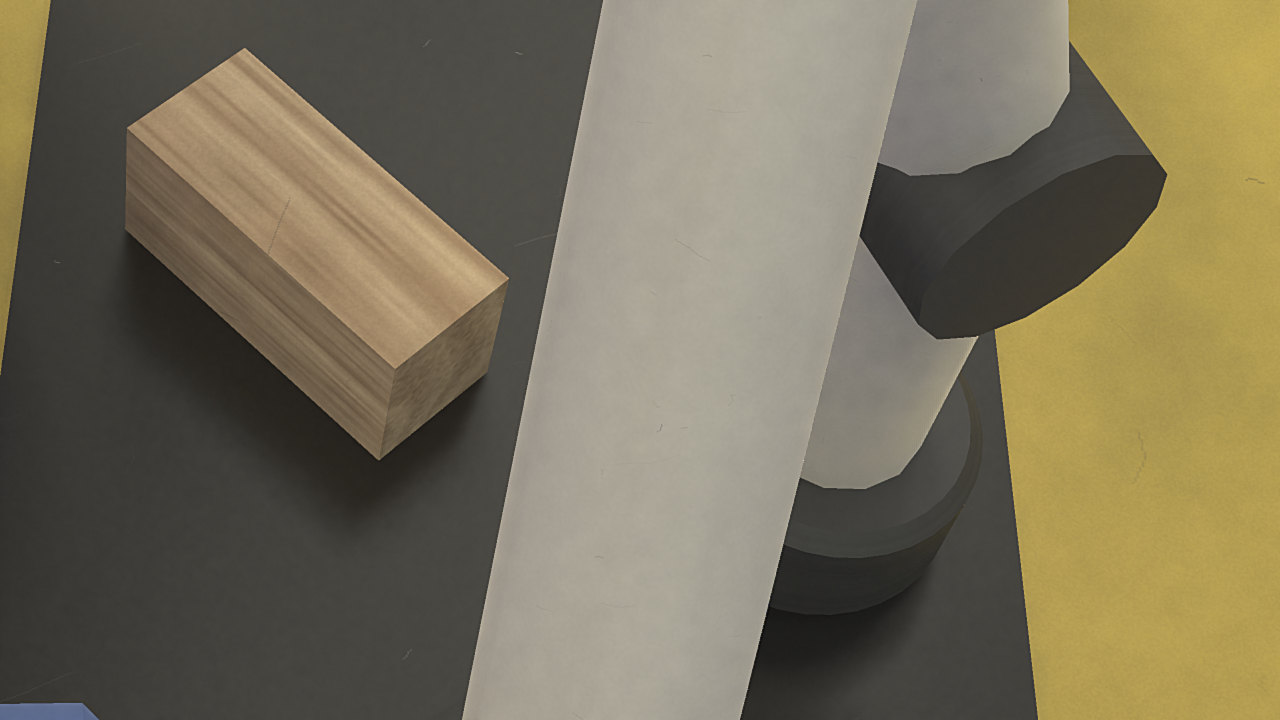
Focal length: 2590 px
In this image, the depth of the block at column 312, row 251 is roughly 0.564 m.
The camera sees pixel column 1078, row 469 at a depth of 0.618 m.
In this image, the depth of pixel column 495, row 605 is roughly 0.373 m.
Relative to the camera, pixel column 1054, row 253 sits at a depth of 0.480 m.
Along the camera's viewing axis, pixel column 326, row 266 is 0.562 m out.
